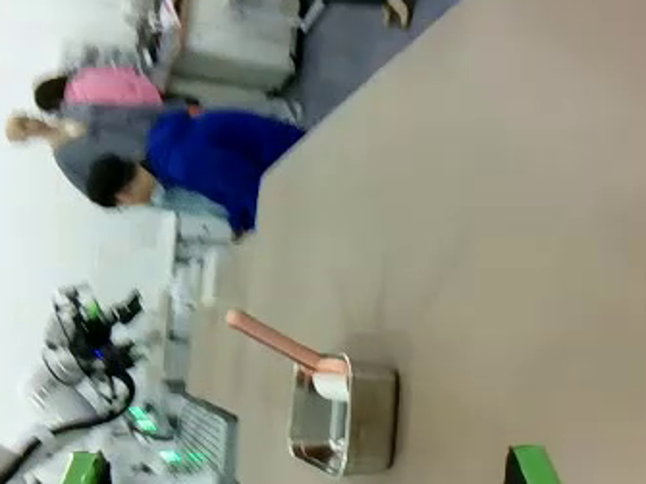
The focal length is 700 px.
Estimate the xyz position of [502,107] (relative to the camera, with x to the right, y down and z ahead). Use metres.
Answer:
(0.151, -0.115, 0.573)

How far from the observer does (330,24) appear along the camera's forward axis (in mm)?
4122

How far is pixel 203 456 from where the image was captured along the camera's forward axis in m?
2.539

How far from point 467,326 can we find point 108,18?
5366 mm

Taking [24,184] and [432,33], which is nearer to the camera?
[432,33]

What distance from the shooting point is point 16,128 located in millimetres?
3234

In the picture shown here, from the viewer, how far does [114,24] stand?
207.61 inches

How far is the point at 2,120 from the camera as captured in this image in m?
4.809

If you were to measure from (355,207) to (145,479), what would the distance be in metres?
1.690

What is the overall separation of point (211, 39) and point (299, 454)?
4001 mm

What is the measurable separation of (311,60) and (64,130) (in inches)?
70.04

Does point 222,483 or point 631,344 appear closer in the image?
point 631,344

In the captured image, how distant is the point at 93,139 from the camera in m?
3.195

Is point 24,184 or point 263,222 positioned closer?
point 263,222

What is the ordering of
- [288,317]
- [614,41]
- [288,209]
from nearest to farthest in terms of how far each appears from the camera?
[614,41] < [288,317] < [288,209]

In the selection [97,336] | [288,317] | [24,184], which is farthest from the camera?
[24,184]

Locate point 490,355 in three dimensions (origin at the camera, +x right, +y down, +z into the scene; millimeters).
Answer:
(134, 90, 542)

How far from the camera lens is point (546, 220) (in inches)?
19.51

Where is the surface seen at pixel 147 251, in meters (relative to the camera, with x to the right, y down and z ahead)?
(-1.325, 0.066, 5.179)

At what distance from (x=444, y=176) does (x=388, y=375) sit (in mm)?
201

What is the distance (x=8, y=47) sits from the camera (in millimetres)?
4882

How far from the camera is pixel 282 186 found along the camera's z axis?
1.220 metres

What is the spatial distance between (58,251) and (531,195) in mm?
4850
